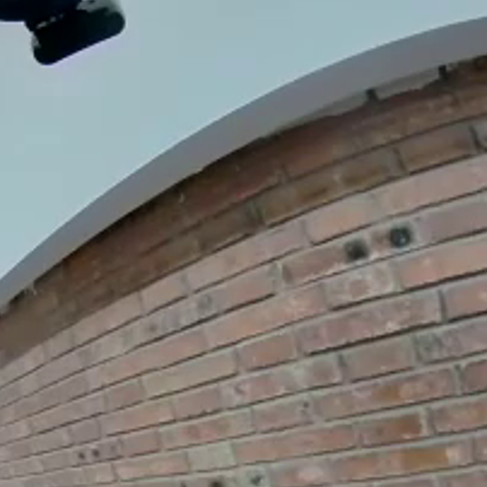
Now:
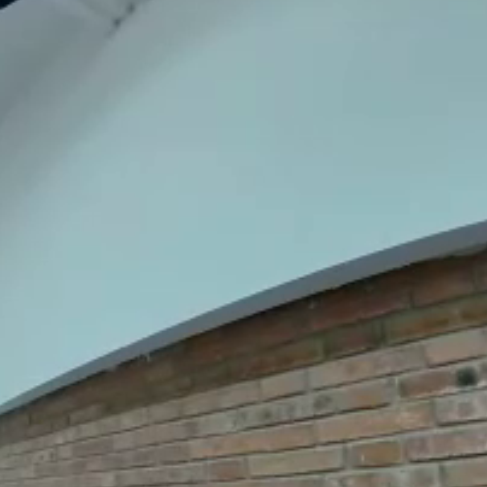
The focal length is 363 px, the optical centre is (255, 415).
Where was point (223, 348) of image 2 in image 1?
[101, 264]
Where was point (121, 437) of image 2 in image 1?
[26, 381]
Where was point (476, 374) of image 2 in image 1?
[366, 246]
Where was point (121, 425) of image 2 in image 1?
[24, 368]
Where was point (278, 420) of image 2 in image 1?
[165, 332]
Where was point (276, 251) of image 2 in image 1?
[123, 142]
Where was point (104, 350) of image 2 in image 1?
out of view
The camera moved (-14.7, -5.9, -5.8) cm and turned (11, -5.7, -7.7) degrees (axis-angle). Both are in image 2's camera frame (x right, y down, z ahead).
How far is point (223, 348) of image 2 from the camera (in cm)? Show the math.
In image 1: (101, 264)
Lens distortion: too large to triangulate
Depth by eye ≈ 87.7 cm
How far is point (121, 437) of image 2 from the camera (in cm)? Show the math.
In image 1: (26, 381)
Lens distortion: too large to triangulate
Depth by eye ≈ 107.0 cm
